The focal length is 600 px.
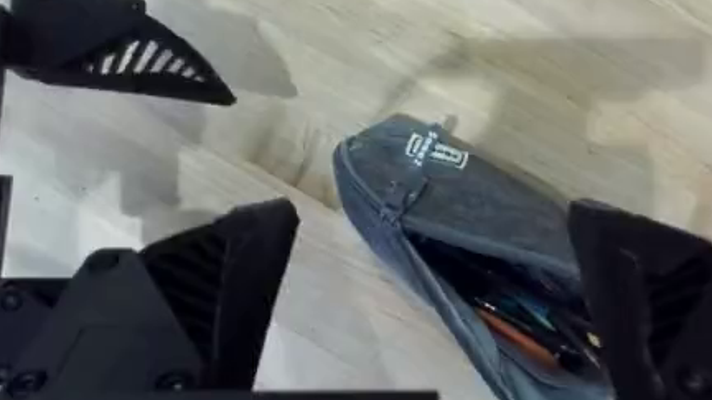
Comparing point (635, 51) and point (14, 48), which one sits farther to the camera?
point (635, 51)

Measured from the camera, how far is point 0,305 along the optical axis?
0.911 ft

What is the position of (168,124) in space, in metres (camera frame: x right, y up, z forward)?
(-0.129, 0.054, 0.439)

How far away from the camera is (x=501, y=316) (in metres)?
0.39

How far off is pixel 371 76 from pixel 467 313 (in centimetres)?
17.1

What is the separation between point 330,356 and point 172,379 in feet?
1.09

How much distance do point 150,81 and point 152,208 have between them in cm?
16.2

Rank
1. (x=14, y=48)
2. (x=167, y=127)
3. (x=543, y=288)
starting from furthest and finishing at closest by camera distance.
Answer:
(x=167, y=127) > (x=543, y=288) > (x=14, y=48)

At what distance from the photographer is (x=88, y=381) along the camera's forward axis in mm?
118

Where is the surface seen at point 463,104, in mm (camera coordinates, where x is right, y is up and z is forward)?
(72, 64, 396)

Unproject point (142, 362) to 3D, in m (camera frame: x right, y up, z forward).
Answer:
(-0.040, -0.031, 0.120)

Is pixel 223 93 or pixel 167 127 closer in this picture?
pixel 223 93

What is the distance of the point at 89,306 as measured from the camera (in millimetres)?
137

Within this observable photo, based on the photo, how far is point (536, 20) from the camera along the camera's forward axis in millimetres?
379

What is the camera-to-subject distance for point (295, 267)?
43.7 cm

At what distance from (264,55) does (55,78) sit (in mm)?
157

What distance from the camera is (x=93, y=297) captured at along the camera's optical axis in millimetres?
139

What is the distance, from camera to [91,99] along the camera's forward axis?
0.45m

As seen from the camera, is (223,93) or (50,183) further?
(50,183)

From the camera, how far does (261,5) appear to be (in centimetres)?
41.3

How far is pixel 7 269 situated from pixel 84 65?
0.26m

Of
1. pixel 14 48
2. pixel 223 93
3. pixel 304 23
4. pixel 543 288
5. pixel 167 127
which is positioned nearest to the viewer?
pixel 14 48
